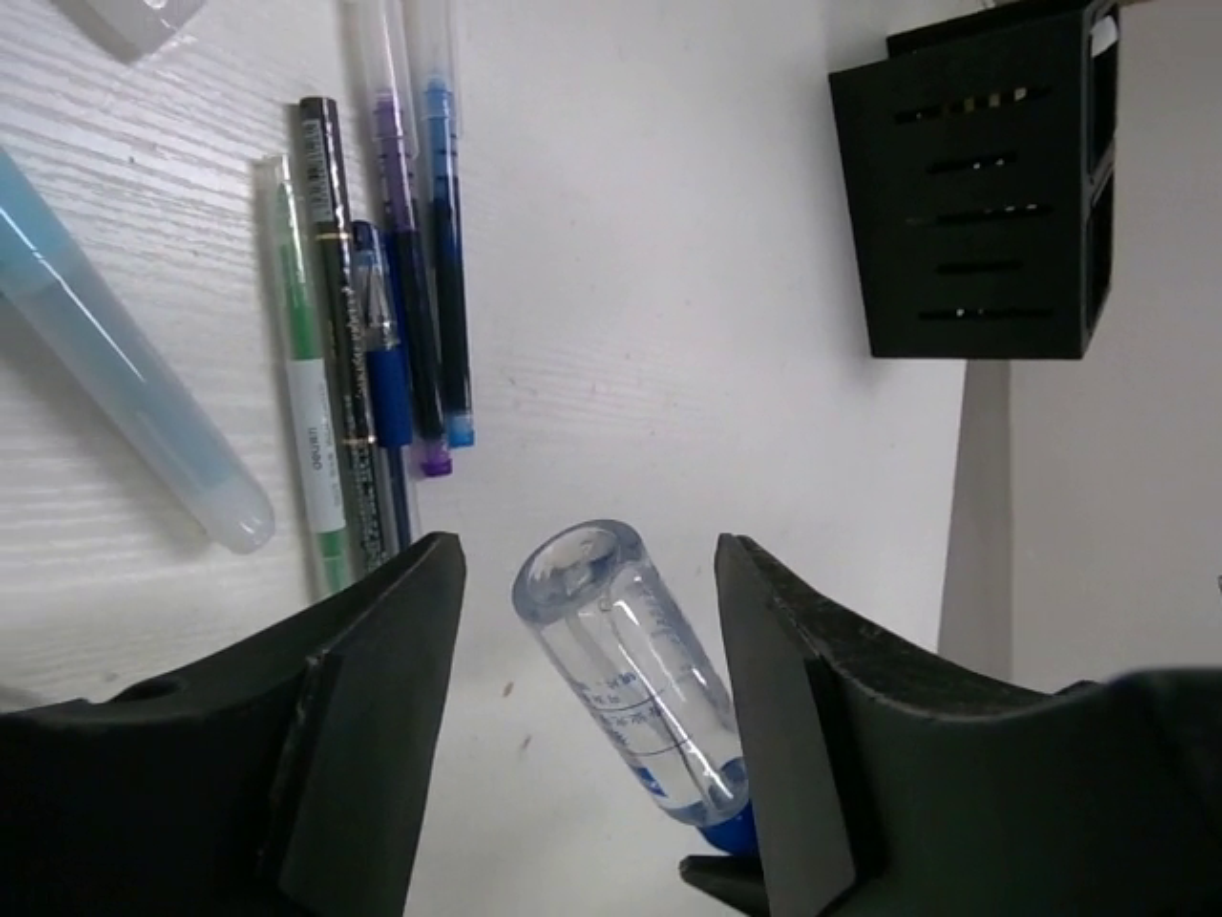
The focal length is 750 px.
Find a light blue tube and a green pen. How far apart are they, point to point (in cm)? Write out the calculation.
Light blue tube: pixel (52, 285), depth ≈ 14.8 cm
Green pen: pixel (298, 323), depth ≈ 19.9 cm
Offset across the image ≈ 2.8 cm
Depth offset = 19.9 - 14.8 = 5.1 cm
Total distance = √(offset across the image² + depth offset²) = √(2.8² + 5.1²) = 5.8 cm
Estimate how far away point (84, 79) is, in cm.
16.2
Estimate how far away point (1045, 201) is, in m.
0.406
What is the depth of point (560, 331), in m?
0.283
